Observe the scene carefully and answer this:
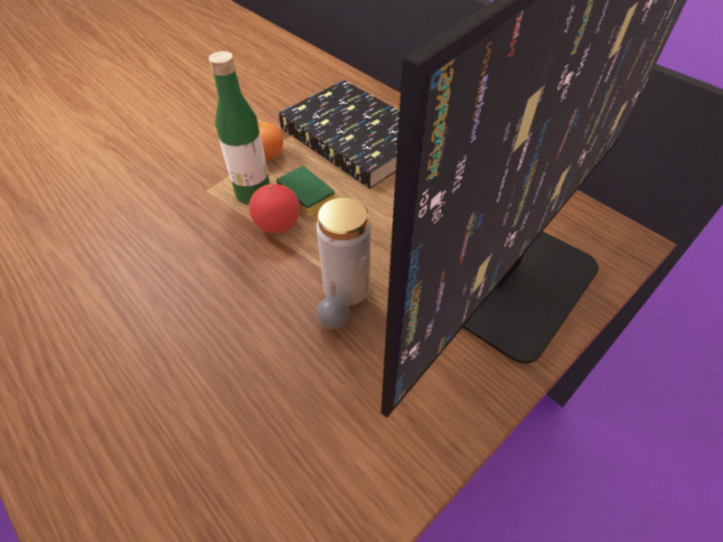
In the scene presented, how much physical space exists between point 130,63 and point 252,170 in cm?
57.8

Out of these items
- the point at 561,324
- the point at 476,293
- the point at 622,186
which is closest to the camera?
the point at 476,293

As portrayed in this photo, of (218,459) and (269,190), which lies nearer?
(218,459)

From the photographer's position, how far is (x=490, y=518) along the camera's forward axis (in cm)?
131.0

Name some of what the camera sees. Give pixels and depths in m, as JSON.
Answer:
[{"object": "bottle", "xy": [238, 131], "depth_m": 0.670}, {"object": "book", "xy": [347, 131], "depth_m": 0.846}, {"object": "sponge", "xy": [307, 190], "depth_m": 0.763}, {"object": "jar", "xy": [344, 249], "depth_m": 0.556}]

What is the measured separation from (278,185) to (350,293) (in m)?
0.208

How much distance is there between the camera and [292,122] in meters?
0.866

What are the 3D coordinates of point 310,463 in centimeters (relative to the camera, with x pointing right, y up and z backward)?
(-5.6, -21.0, -52.1)

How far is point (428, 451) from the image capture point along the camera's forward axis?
0.529 metres

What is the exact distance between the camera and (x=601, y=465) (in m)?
1.397

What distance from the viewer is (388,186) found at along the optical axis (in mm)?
804

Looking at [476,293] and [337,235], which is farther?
[337,235]

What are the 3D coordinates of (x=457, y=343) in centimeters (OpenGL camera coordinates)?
(12.3, -9.3, -61.4)

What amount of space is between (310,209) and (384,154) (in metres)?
0.165

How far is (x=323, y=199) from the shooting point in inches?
29.76

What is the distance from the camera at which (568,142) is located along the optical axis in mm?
474

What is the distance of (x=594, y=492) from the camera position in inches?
53.17

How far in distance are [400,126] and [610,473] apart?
1506mm
